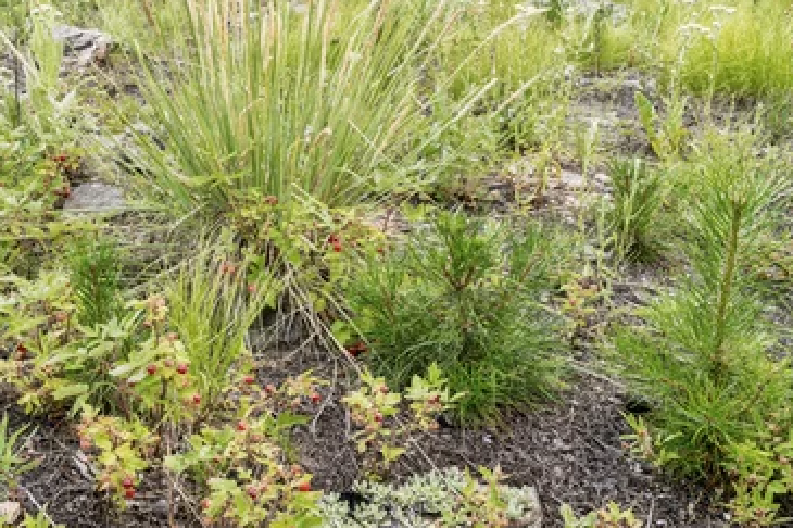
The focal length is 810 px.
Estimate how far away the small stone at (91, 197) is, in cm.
256.1
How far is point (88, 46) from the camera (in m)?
4.357
